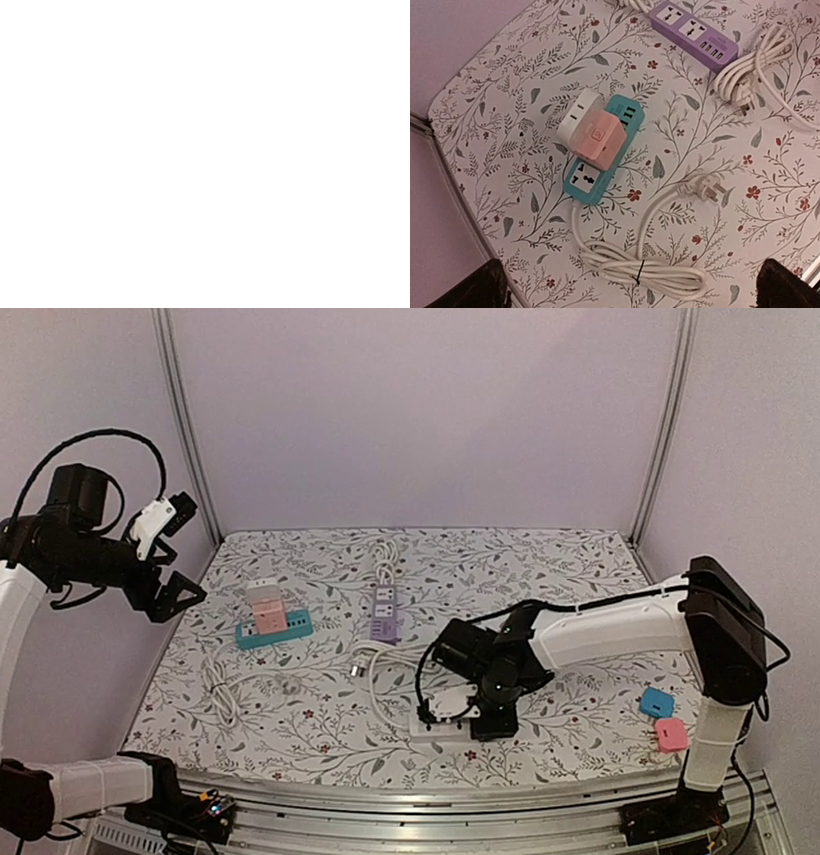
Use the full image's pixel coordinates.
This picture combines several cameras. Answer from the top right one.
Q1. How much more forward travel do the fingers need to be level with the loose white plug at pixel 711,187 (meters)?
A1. Approximately 0.235 m.

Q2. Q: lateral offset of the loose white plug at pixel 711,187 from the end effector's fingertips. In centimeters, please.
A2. Something like 10.1 cm to the right.

